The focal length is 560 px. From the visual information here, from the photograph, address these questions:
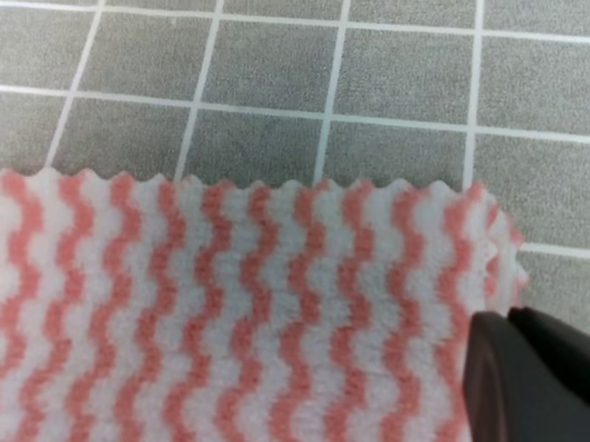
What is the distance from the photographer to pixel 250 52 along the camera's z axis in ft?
0.683

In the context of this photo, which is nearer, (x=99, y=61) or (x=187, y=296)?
(x=187, y=296)

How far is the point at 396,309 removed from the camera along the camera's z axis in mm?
163

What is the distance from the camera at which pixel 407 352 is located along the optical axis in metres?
0.158

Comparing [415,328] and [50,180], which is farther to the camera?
[50,180]

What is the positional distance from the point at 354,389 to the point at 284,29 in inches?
5.25

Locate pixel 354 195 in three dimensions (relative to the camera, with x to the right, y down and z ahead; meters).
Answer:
(0.022, -0.013, 0.179)

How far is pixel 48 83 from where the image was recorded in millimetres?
211

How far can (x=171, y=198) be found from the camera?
18.6 cm

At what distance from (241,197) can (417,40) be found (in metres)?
0.087

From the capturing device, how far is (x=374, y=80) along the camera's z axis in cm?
19.9

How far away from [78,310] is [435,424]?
11.0 centimetres

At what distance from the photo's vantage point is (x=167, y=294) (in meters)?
0.173

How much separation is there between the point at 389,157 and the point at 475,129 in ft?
0.098

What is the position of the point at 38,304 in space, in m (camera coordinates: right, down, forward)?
(-0.077, 0.021, 0.176)

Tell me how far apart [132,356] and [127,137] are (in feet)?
0.258

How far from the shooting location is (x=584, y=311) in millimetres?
160

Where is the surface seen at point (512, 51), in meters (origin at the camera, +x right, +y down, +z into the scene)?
(0.079, -0.065, 0.198)

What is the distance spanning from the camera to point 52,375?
0.547 ft

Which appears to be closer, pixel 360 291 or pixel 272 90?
pixel 360 291

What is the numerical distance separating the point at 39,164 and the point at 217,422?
0.111 meters
